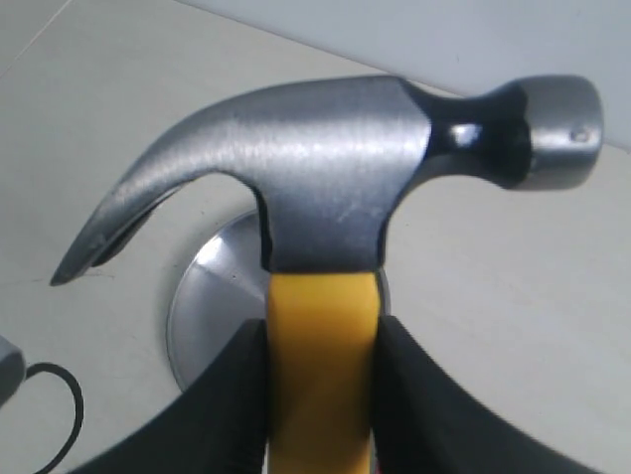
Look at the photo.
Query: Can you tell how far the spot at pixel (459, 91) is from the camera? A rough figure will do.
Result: Maybe 0.48 m.
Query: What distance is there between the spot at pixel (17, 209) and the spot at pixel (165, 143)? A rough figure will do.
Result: ~0.62 m
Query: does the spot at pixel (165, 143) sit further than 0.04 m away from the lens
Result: yes
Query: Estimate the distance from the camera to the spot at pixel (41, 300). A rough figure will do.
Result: Its depth is about 0.54 m.
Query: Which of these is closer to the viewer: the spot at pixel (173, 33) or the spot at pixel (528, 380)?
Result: The nearer one is the spot at pixel (528, 380).
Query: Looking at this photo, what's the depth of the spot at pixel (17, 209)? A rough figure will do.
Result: The camera is 0.61 m from the spot at pixel (17, 209).
